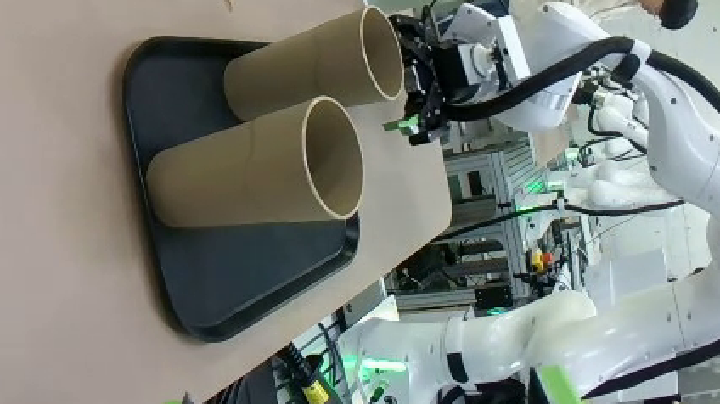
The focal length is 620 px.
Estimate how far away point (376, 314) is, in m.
1.146
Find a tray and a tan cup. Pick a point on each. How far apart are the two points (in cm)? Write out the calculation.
Tray: at (221, 277), depth: about 51.8 cm
Tan cup: at (289, 165), depth: about 39.8 cm
Offset in the image plane: about 12.5 cm
Depth offset = 51.8 - 39.8 = 12.0 cm
Straight-line distance = sqrt(offset in the image plane^2 + depth offset^2) = sqrt(12.5^2 + 12.0^2) = 17.3 cm
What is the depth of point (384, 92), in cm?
53.7
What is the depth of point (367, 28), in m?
0.541
